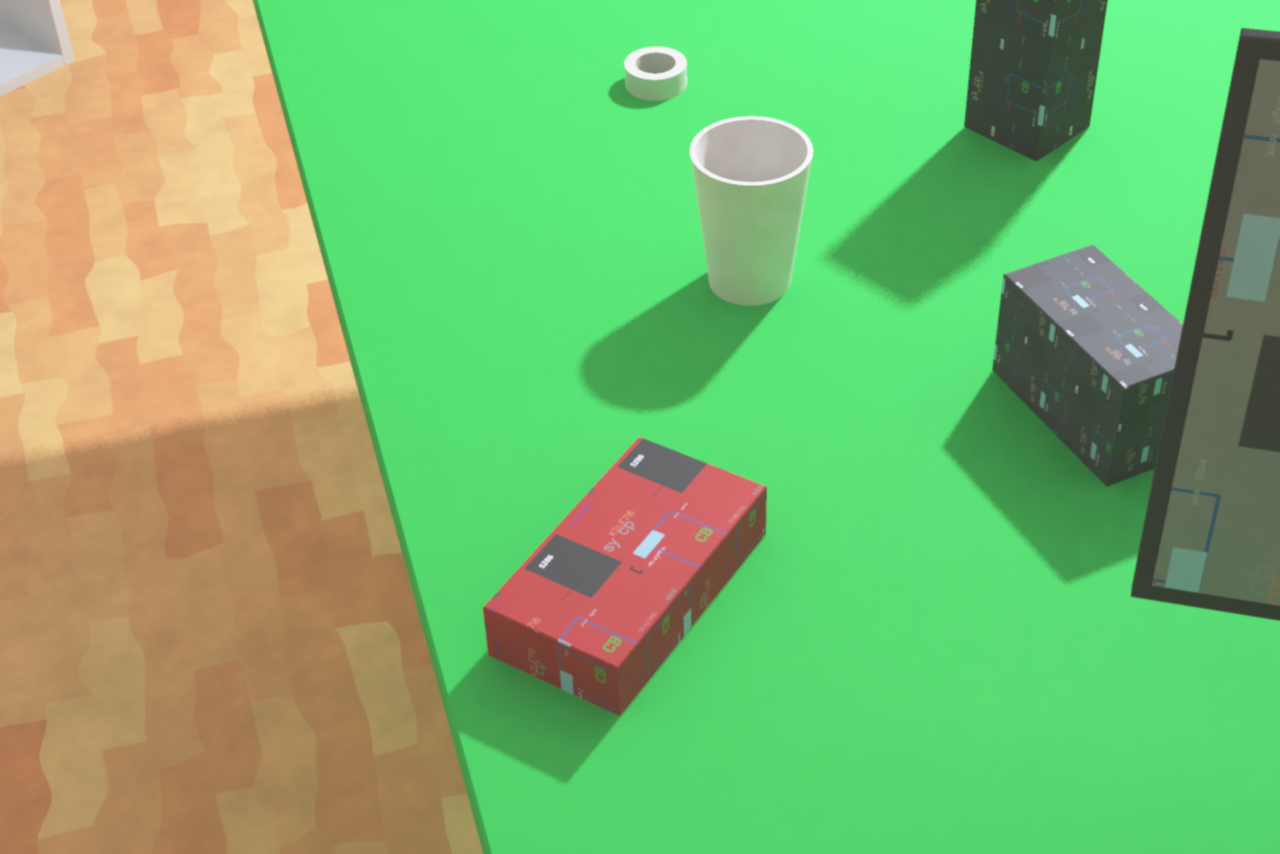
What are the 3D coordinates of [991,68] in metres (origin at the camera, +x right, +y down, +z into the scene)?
(0.256, -0.261, 1.451)

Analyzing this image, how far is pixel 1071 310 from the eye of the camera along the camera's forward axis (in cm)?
120.6

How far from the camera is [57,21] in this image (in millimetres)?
2799

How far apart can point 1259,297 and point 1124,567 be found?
12.65 inches

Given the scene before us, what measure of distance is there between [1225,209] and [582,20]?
0.883 meters

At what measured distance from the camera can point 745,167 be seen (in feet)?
4.409

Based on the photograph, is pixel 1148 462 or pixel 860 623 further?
pixel 1148 462

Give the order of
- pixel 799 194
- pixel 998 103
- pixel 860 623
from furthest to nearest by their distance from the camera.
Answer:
pixel 998 103 > pixel 799 194 > pixel 860 623

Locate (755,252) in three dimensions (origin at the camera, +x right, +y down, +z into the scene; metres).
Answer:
(0.076, -0.115, 1.310)

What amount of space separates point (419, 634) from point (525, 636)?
0.935 metres

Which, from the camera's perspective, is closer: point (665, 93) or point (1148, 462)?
point (1148, 462)

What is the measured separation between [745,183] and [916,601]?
30.0 centimetres

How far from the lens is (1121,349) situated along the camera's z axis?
117.7 centimetres

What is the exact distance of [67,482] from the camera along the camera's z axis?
218.2cm

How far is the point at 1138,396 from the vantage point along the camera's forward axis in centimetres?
116.1

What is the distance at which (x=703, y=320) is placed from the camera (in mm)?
1335

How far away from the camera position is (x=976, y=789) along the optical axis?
3.397 feet
